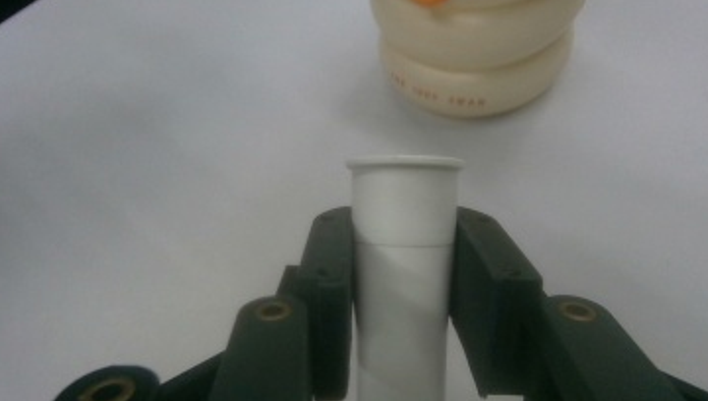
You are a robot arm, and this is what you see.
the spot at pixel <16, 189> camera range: 0.268 m
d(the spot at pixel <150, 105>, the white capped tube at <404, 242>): 0.263 m
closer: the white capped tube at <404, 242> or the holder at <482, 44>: the white capped tube
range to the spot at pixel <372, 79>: 0.261 m
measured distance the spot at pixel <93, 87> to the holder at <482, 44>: 0.270 m
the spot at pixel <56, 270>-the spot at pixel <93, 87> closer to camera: the spot at pixel <56, 270>
